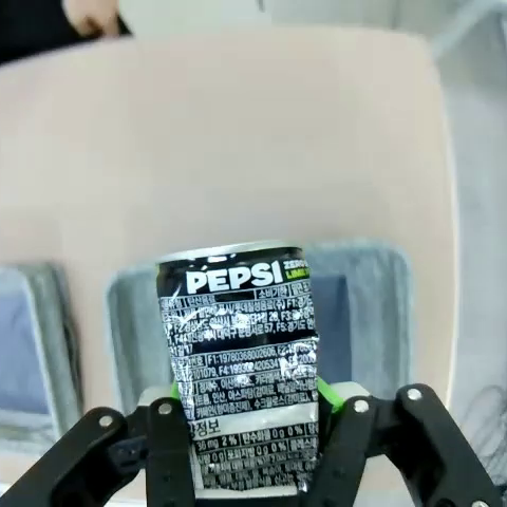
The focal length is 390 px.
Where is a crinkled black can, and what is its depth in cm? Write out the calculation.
Position in the image: (237, 371)
Edges: (175, 380), (316, 361)
Size in pixels = sqrt((316 - 175)**2 + (380 - 361)**2) = 142 px
Actual size ~ 4.1 cm
Depth = focal length * actual size / size in pixels = 390 * 4.1 / 142 = 11.3 cm
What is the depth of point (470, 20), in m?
1.20
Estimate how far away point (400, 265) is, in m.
0.33
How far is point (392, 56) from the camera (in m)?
0.40
